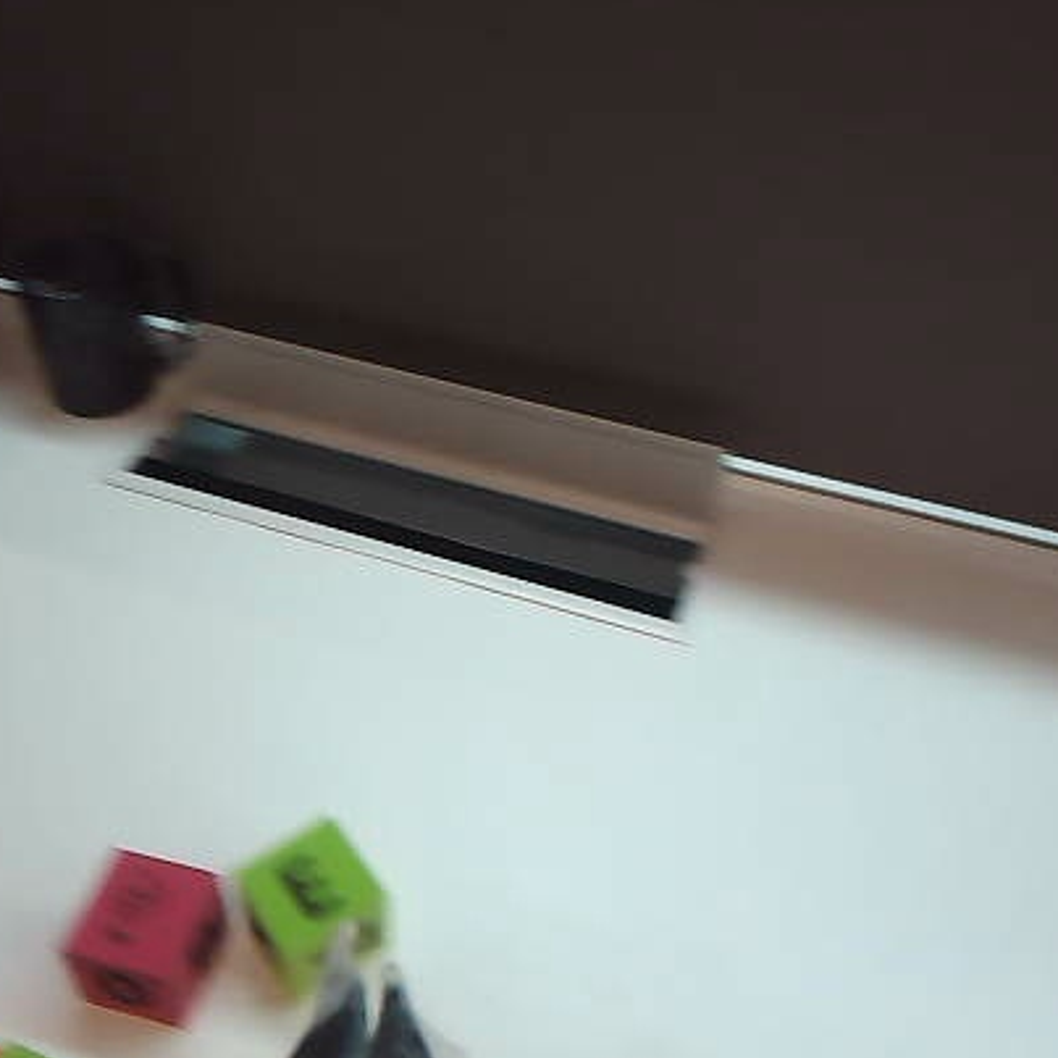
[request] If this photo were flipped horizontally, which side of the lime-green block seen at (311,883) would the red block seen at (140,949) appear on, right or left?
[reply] right
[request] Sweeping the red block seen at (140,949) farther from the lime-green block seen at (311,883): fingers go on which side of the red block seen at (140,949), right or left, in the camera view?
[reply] right
